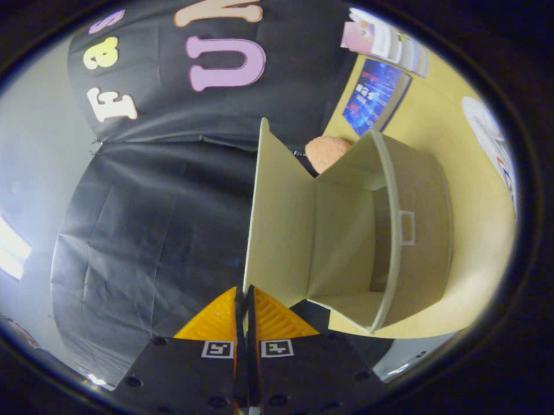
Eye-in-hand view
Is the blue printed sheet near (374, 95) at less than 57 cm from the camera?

yep

